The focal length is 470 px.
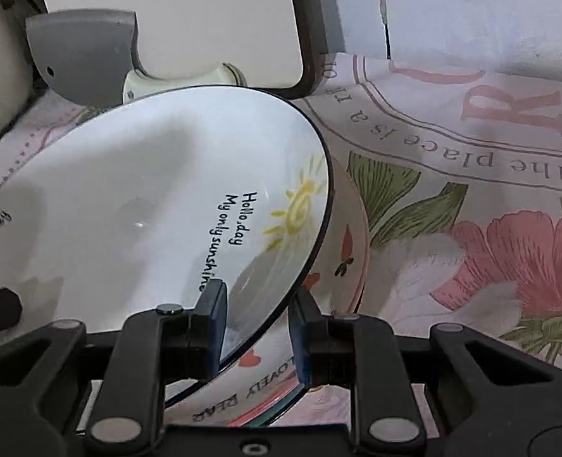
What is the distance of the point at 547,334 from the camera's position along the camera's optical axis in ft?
0.642

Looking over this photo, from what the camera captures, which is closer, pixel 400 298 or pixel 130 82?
pixel 400 298

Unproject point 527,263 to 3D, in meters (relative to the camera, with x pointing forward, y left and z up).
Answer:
(0.223, -0.129, -0.020)

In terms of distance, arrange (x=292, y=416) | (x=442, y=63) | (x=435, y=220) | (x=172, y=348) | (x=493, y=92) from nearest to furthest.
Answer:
(x=172, y=348) < (x=292, y=416) < (x=435, y=220) < (x=493, y=92) < (x=442, y=63)

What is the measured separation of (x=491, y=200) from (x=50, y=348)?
0.244m

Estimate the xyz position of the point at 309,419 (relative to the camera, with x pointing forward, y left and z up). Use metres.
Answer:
(0.197, -0.013, -0.084)

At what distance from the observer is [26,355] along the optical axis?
0.078m

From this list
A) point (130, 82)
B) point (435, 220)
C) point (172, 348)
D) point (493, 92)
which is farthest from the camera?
point (130, 82)

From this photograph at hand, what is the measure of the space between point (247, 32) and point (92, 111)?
18.2 cm

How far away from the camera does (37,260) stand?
0.731 feet

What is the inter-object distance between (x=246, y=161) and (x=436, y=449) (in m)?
0.175

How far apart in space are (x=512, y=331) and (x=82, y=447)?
20.2 centimetres

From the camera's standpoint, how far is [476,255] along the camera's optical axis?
235mm

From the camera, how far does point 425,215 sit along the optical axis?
10.20 inches

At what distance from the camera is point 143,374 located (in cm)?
7.4

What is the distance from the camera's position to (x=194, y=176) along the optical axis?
0.232 meters

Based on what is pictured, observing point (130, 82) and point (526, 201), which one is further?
point (130, 82)

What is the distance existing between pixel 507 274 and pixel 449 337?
0.514 ft

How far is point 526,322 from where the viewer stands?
203mm

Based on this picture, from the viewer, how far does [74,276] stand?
220mm

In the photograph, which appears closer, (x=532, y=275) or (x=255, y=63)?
(x=532, y=275)

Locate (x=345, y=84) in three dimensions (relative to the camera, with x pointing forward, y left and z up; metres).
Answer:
(0.355, -0.051, 0.111)

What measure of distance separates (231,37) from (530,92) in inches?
9.21
